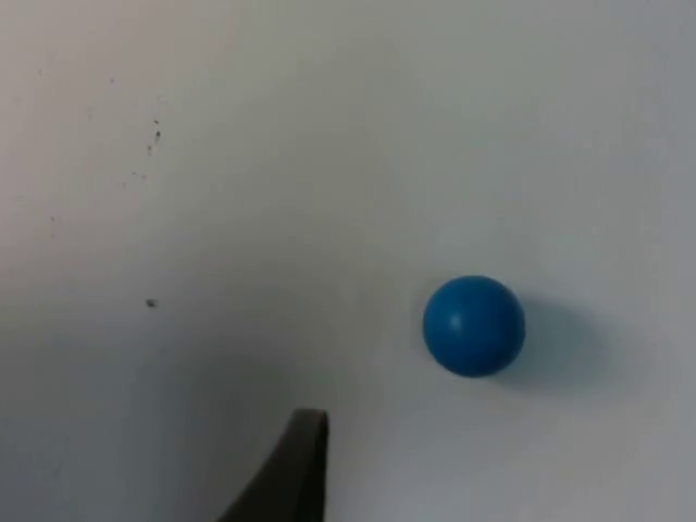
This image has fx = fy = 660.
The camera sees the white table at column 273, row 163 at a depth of 0.312 m.
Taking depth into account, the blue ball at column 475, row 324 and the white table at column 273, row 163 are 0.123 m apart.
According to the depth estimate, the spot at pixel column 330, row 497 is 0.294 m from the camera.
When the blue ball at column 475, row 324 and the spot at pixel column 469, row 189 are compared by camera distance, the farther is the spot at pixel column 469, row 189.
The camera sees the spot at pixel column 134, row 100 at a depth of 0.314 m.
